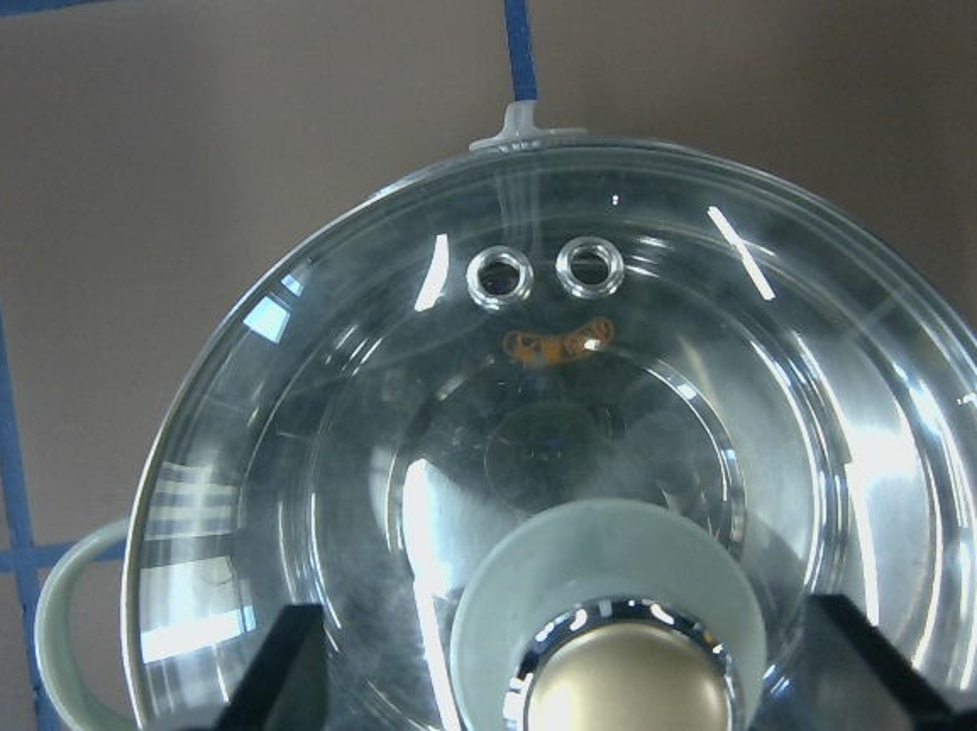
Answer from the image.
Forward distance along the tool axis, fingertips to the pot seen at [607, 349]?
Estimated 11.1 centimetres.
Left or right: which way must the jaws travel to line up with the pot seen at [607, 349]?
The pot seen at [607, 349]? right.
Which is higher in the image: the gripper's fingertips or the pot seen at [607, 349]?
The pot seen at [607, 349] is higher in the image.
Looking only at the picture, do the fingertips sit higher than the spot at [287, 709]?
Yes.
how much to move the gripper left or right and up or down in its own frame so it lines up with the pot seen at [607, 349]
Move the gripper 2.4 centimetres right and 4.0 centimetres up.
